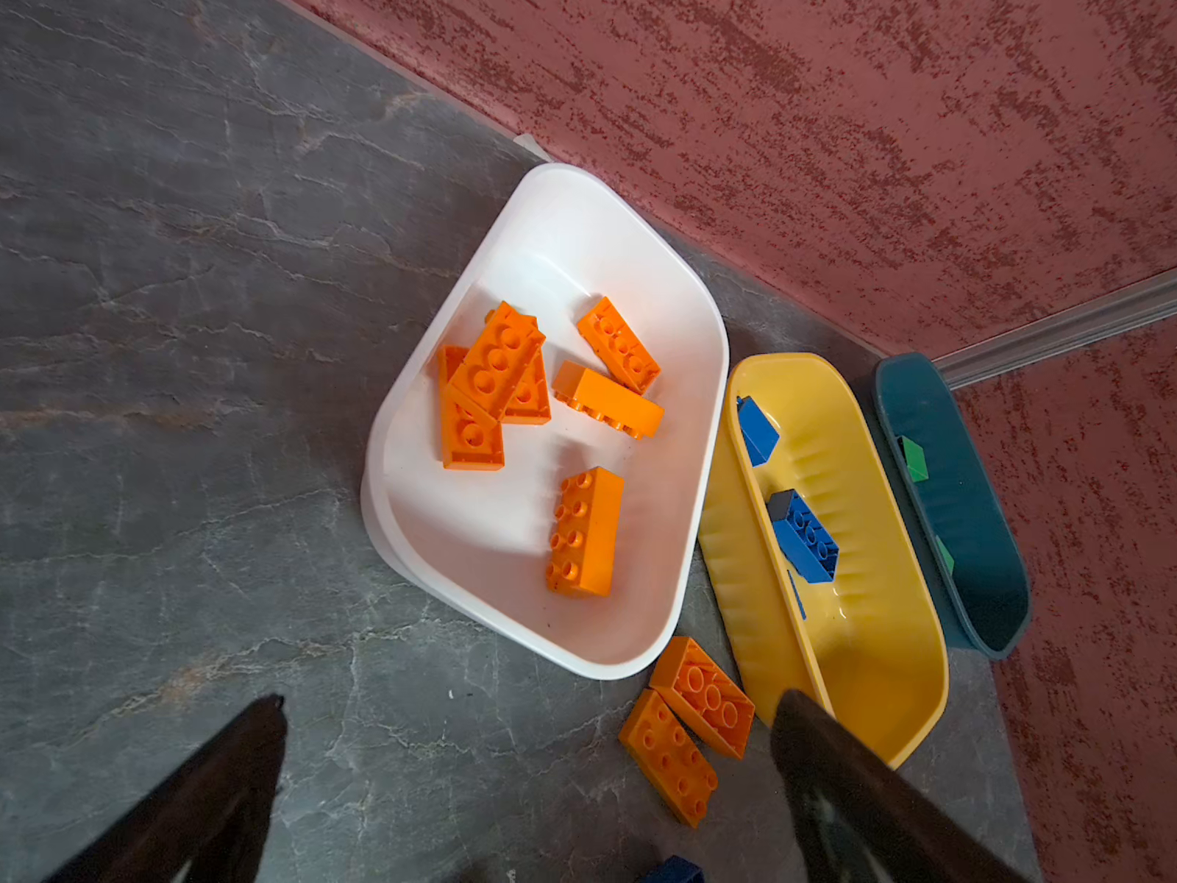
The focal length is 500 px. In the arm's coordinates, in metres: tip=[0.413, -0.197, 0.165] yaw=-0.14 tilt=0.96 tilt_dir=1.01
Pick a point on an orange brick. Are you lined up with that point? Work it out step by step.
Orange brick: pixel (590, 501)
Spot straight below the gripper: (345, 685)
Error right in the image ~ 0.112 m
Error up in the image ~ 0.082 m
Image right, in the arm's axes = (cos(yaw), sin(yaw)) = (cos(-0.14), sin(-0.14)) = (0.990, -0.140)
Image up, in the arm's axes = (-sin(yaw), cos(yaw)) = (0.140, 0.990)
Move = error right * image right + error up * image up = 0.112 * (0.990, -0.140) + 0.082 * (0.140, 0.990) = (0.122, 0.066) m
Goal = tip + move = (0.413, -0.197) + (0.122, 0.066) = (0.535, -0.131) m
Distance to move = sqrt(0.122**2 + 0.066**2) = 0.139 m
Lined up (within 0.02 m)? 0.139 >= 0.02, so no
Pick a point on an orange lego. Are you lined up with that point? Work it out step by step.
Orange lego: pixel (654, 737)
Spot straight below the gripper: (345, 685)
Error right in the image ~ 0.165 m
Error up in the image ~ -0.029 m
Image right, in the arm's axes = (cos(yaw), sin(yaw)) = (cos(-0.14), sin(-0.14)) = (0.990, -0.140)
Image up, in the arm's axes = (-sin(yaw), cos(yaw)) = (0.140, 0.990)
Move = error right * image right + error up * image up = 0.165 * (0.990, -0.140) + (-0.029) * (0.140, 0.990) = (0.159, -0.052) m
Goal = tip + move = (0.413, -0.197) + (0.159, -0.052) = (0.572, -0.249) m
Distance to move = sqrt(0.159**2 + (-0.052)**2) = 0.167 m
Lined up (within 0.02 m)? 0.167 >= 0.02, so no
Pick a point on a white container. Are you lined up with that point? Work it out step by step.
White container: pixel (457, 528)
Spot straight below the gripper: (345, 685)
Error right in the image ~ 0.048 m
Error up in the image ~ 0.068 m
Image right, in the arm's axes = (cos(yaw), sin(yaw)) = (cos(-0.14), sin(-0.14)) = (0.990, -0.140)
Image up, in the arm's axes = (-sin(yaw), cos(yaw)) = (0.140, 0.990)
Move = error right * image right + error up * image up = 0.048 * (0.990, -0.140) + 0.068 * (0.140, 0.990) = (0.057, 0.061) m
Goal = tip + move = (0.413, -0.197) + (0.057, 0.061) = (0.470, -0.136) m
Distance to move = sqrt(0.057**2 + 0.061**2) = 0.083 m
Lined up (within 0.02 m)? 0.083 >= 0.02, so no
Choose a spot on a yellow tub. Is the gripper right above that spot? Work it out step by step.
Yellow tub: pixel (860, 651)
Spot straight below the gripper: (345, 685)
Error right in the image ~ 0.386 m
Error up in the image ~ 0.010 m
Image right, in the arm's axes = (cos(yaw), sin(yaw)) = (cos(-0.14), sin(-0.14)) = (0.990, -0.140)
Image up, in the arm's axes = (-sin(yaw), cos(yaw)) = (0.140, 0.990)
Move = error right * image right + error up * image up = 0.386 * (0.990, -0.140) + 0.010 * (0.140, 0.990) = (0.384, -0.044) m
Goal = tip + move = (0.413, -0.197) + (0.384, -0.044) = (0.797, -0.241) m
Distance to move = sqrt(0.384**2 + (-0.044)**2) = 0.387 m
Lined up (within 0.02 m)? 0.387 >= 0.02, so no
